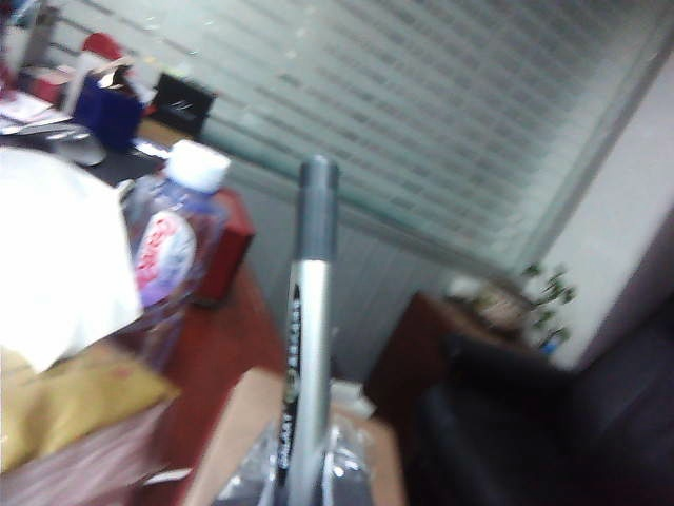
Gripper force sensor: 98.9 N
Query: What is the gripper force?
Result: 98.9 N
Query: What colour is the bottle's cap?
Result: White
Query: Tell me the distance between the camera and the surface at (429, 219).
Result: Approx. 4.9 ft
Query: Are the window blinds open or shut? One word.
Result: Shut
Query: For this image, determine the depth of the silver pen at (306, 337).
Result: Approx. 0.3 ft
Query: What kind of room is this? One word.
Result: Office
